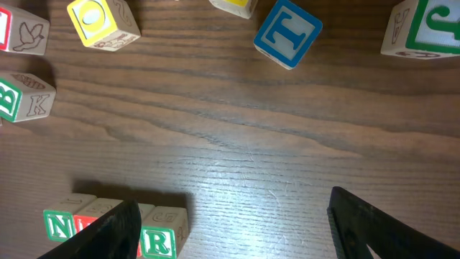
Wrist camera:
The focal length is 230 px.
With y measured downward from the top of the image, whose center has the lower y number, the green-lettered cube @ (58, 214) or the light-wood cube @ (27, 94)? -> the light-wood cube
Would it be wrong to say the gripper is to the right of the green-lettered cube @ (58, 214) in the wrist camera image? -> no
